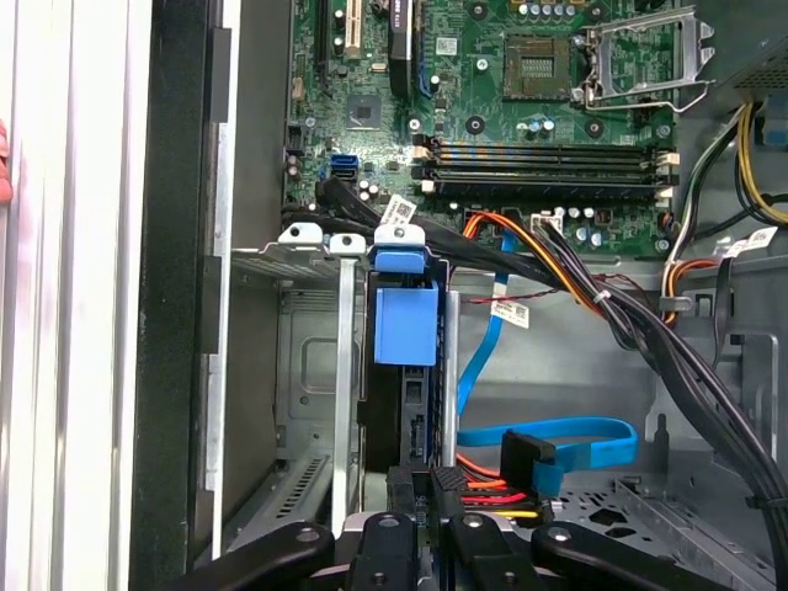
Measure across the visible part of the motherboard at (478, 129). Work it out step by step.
True span ≈ 24.6 cm
Endpoints: (287, 129), (674, 129)
Span in pixels = 674 − 287 = 387 px
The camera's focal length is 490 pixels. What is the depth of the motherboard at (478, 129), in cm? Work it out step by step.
Distance = focal length × true span ÷ span in pixels = 490 × 24.6 ÷ 387 = 31.1 cm
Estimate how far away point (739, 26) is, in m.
0.260
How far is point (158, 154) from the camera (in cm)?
15.5
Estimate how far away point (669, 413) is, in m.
0.262
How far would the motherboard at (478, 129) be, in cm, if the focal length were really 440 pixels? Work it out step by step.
Distance = focal length × true span ÷ span in pixels = 440 × 24.6 ÷ 387 = 28.0 cm
